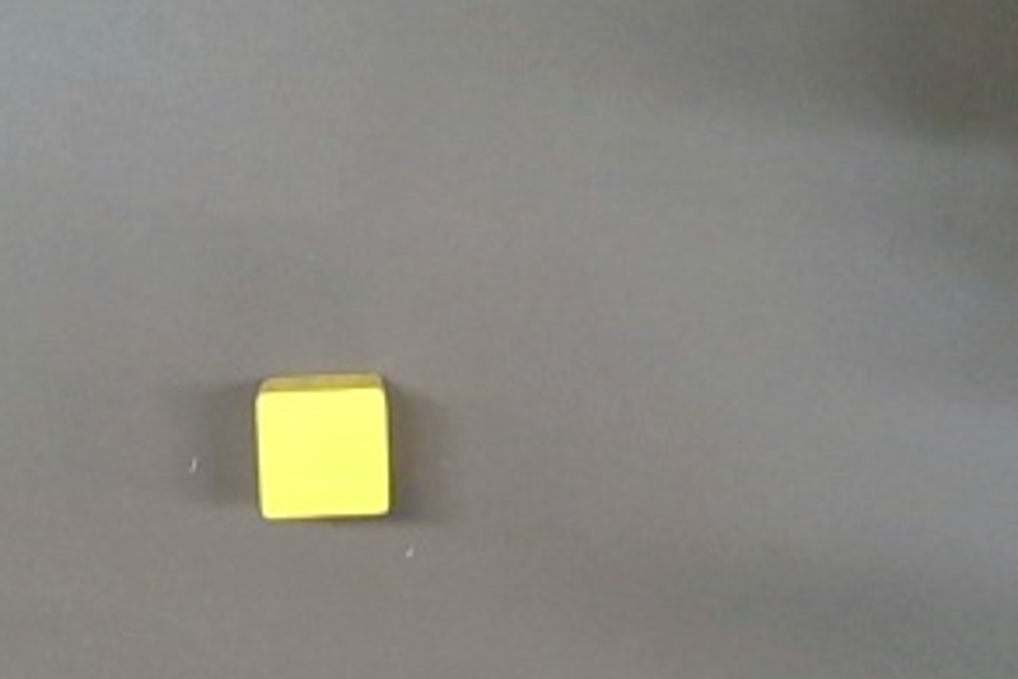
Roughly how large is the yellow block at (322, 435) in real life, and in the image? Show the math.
Actual size ≈ 5.4 cm
Endpoints: (320, 375), (325, 515)
Apparent size = √((325 - 320)² + (515 - 375)²) = 140 px
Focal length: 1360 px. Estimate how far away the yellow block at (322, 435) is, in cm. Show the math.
Depth = focal length × actual size / apparent size = 1360 × 5.4 / 140 = 52.5 cm
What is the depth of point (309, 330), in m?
0.57
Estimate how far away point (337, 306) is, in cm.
56.4
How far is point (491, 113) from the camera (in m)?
0.55
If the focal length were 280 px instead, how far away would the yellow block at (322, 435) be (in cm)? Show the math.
Depth = focal length × actual size / apparent size = 280 × 5.4 / 140 = 10.8 cm
